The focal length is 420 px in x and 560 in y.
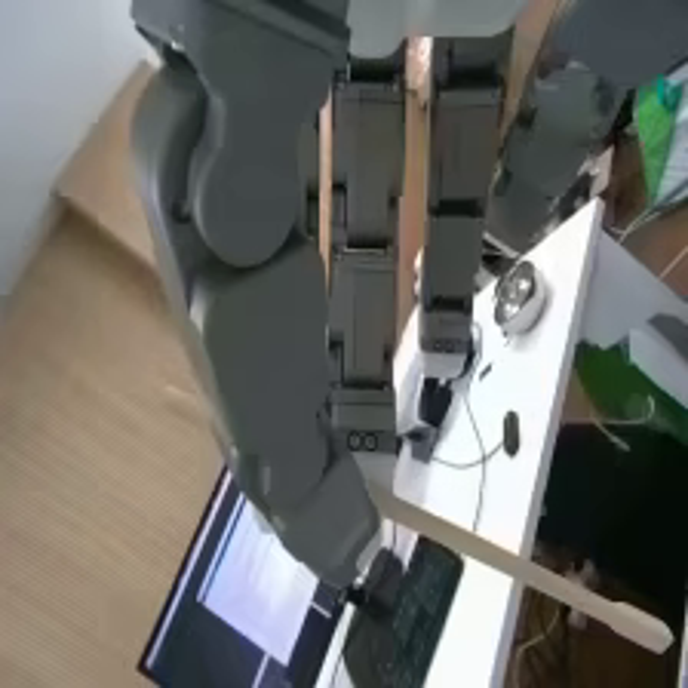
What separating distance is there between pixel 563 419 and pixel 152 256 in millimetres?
2244

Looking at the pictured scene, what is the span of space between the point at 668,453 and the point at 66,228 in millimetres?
2933

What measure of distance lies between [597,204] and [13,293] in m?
2.85

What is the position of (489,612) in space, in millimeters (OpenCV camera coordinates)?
(195, 282, 578)

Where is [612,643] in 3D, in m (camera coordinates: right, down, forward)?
(0.731, 0.628, 1.154)

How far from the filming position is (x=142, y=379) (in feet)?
8.06

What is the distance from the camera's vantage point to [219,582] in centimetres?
85.2

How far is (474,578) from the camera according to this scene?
638 millimetres

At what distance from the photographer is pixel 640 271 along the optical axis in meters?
0.78

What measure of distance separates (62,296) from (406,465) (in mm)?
2291

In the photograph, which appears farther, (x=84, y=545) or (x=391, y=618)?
(x=84, y=545)

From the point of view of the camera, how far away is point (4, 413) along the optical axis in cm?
224.9

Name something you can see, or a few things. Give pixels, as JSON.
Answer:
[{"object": "slender pale-tan wooden chopstick", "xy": [539, 578]}]

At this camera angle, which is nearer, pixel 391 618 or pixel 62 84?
pixel 391 618

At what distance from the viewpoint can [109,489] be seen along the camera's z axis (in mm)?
2305

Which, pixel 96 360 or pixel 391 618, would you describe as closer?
pixel 391 618

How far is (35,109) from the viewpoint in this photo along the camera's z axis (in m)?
2.11

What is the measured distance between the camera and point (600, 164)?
1988 millimetres
